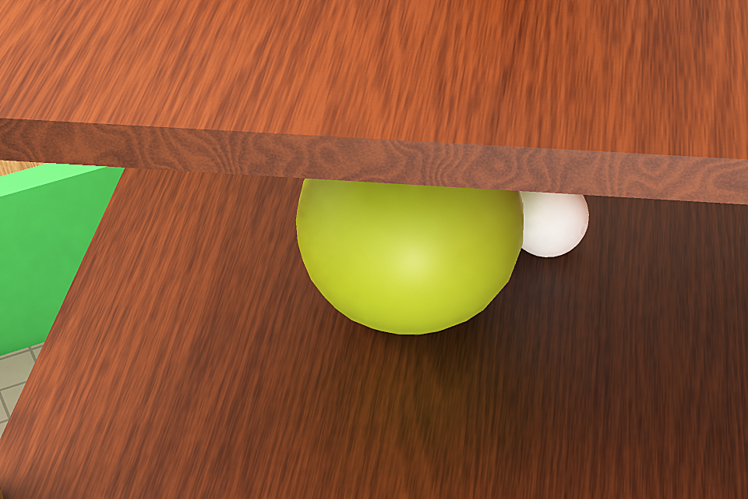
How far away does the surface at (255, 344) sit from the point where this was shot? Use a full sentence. The surface at (255, 344) appears at a camera distance of 53.4 cm.
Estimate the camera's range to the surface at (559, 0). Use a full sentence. The surface at (559, 0) appears at a camera distance of 42.1 cm.
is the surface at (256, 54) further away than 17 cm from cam yes
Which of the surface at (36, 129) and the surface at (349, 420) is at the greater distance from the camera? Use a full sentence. For the surface at (36, 129) versus the surface at (349, 420), the deeper object is the surface at (349, 420).
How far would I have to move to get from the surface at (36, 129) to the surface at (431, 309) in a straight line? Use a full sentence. Measured point to point, the surface at (36, 129) and the surface at (431, 309) are 16.1 cm apart.
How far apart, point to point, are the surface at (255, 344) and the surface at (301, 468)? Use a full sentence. A string stretched from the surface at (255, 344) to the surface at (301, 468) would measure 6.1 cm.
